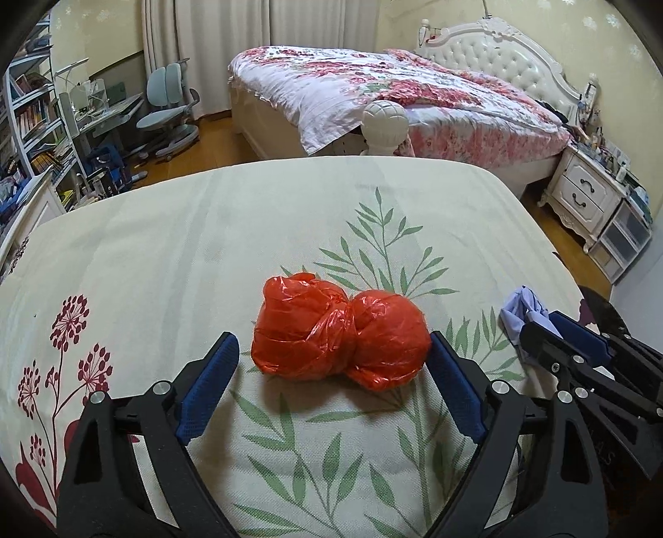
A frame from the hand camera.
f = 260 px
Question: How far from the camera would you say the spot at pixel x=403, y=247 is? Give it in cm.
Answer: 17.0

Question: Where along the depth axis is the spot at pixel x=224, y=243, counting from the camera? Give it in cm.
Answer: 16.8

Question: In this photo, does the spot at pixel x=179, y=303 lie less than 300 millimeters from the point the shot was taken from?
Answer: Yes

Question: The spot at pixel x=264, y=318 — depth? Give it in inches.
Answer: 3.6

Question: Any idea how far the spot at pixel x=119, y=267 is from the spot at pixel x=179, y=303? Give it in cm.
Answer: 8.0

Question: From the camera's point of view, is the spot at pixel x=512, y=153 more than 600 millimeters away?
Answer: Yes

